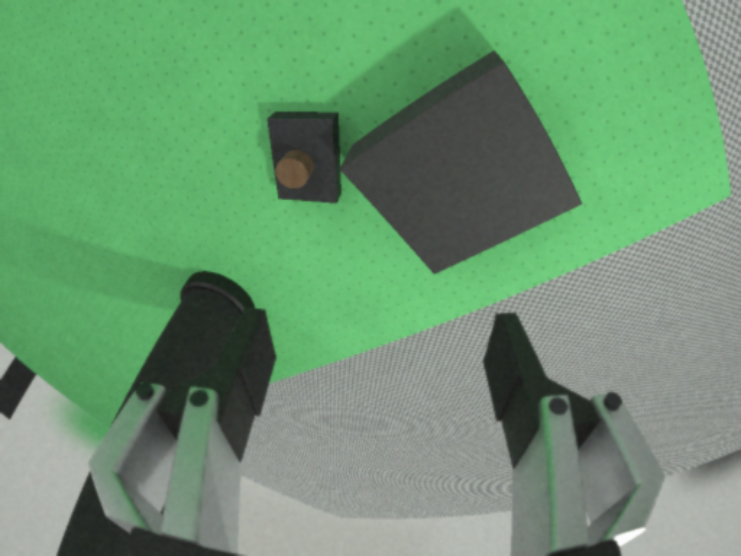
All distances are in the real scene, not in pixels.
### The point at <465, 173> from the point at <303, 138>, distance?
about 11 centimeters

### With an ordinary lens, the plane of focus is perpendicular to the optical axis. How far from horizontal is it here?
about 44°

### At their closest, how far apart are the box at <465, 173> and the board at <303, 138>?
about 1 centimeter

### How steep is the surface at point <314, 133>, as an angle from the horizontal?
about 0°

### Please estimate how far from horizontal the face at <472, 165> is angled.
about 0°

